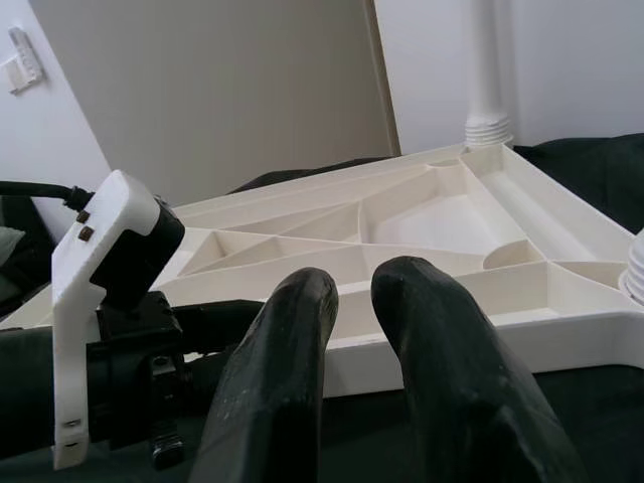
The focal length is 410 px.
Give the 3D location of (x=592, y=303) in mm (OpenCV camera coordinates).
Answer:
(147, 36, 221)

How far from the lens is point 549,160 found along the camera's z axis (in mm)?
461

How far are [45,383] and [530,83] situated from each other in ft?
1.646

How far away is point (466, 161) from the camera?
1.601ft

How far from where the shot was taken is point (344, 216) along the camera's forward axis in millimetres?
417

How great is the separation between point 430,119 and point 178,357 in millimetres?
458

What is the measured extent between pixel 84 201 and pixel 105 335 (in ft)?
0.184

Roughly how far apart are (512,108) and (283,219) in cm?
29.3

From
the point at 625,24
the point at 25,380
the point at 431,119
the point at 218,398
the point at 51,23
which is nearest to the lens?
the point at 218,398

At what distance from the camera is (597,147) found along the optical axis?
16.61 inches

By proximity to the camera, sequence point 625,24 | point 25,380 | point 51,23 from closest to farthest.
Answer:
point 25,380
point 625,24
point 51,23

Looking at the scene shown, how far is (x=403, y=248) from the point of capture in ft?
1.004

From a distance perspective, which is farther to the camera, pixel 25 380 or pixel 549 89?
pixel 549 89

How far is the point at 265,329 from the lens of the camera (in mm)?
69

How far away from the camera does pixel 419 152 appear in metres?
0.546

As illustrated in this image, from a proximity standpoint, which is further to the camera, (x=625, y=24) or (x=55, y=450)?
(x=625, y=24)

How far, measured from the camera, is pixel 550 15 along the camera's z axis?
1.376 feet

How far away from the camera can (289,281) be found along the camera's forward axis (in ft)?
0.288

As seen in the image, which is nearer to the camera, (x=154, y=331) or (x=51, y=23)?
(x=154, y=331)

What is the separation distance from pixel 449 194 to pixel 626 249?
0.736 feet

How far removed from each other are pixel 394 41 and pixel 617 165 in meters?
0.305

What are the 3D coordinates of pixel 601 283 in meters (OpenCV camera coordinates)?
(0.158, 0.027, 0.231)

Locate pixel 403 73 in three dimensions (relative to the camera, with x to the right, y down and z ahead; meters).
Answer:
(0.108, -0.217, 0.544)
